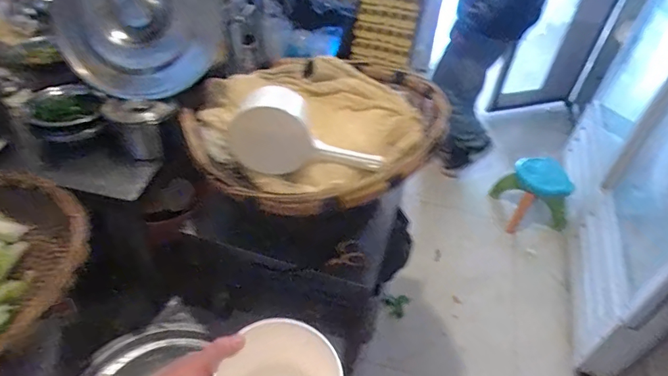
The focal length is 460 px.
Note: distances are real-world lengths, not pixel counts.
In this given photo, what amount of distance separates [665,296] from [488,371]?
602mm

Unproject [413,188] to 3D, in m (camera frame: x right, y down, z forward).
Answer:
(0.333, 0.001, 1.914)

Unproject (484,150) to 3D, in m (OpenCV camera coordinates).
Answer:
(0.676, -0.166, 2.054)

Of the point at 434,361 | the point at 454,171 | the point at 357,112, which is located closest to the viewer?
the point at 357,112

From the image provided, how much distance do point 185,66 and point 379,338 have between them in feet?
3.543

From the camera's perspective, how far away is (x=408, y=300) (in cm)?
164.0

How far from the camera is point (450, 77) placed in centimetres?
185.1

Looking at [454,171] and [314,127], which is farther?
[454,171]

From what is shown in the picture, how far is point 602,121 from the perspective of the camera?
199.6 cm

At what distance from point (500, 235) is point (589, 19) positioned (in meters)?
1.197

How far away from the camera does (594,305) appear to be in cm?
149.0

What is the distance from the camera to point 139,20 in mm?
1059

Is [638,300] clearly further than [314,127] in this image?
Yes

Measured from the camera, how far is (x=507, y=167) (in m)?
2.249

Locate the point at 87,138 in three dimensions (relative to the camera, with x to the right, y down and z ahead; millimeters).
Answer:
(-494, -99, 919)

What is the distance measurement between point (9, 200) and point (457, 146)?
5.415ft

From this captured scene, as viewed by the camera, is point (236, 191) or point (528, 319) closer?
point (236, 191)

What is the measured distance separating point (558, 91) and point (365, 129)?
199.1 cm

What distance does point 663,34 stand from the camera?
2095 millimetres

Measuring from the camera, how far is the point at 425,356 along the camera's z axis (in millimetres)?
1560

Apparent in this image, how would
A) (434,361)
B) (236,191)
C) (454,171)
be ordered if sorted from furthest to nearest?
(454,171)
(434,361)
(236,191)

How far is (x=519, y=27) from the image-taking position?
65.23 inches

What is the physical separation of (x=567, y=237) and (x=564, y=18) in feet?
3.717
